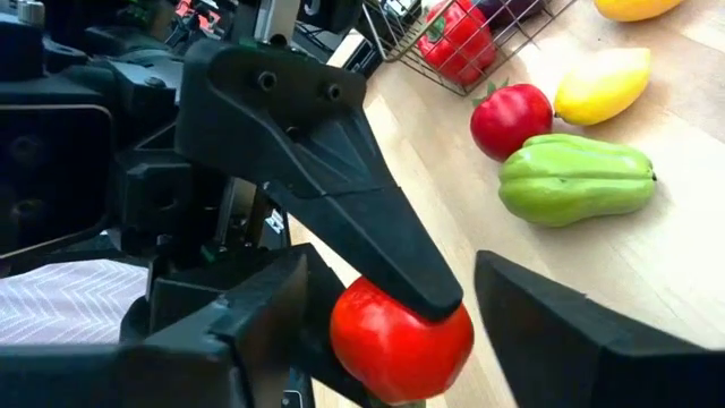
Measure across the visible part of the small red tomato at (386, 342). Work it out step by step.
True span ≈ 3.4 cm
Edges: (330, 328), (465, 363)
Span in pixels = √((465 − 330)² + (363 − 328)²) = 139 px
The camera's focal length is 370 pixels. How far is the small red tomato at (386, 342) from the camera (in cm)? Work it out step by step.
Depth = focal length × true span ÷ span in pixels = 370 × 3.4 ÷ 139 = 9.1 cm
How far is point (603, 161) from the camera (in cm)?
25.6
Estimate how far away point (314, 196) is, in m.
0.094
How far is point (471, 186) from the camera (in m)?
0.398
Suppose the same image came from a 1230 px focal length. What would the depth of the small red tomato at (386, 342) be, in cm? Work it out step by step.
Depth = focal length × true span ÷ span in pixels = 1230 × 3.4 ÷ 139 = 30.1 cm
